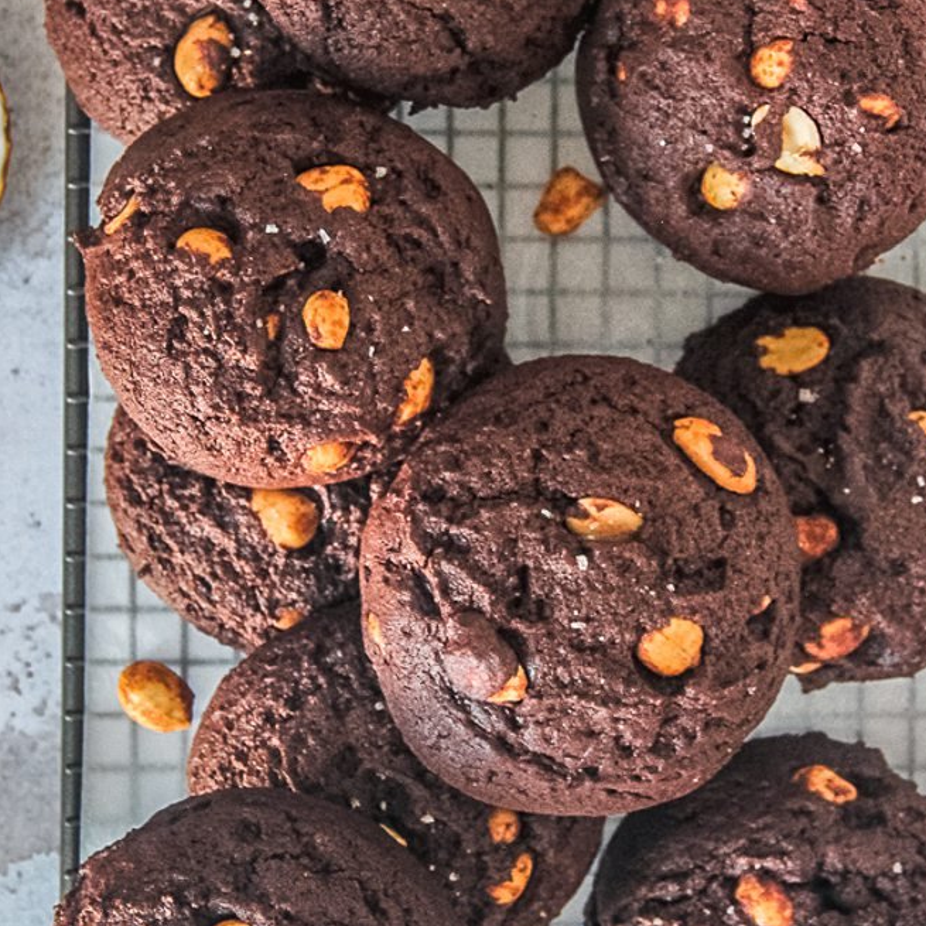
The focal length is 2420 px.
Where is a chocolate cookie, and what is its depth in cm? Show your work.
Pixel: (578, 587)
Opposite edges: (511, 807), (653, 369)
Size in pixels = sqrt((653 - 511)^2 + (807 - 369)^2) = 460 px
Actual size: about 7.7 cm
Depth = focal length * actual size / size in pixels = 2420 * 7.7 / 460 = 40.5 cm
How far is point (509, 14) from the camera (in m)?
0.416
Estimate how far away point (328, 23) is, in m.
0.413
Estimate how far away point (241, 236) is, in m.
0.408
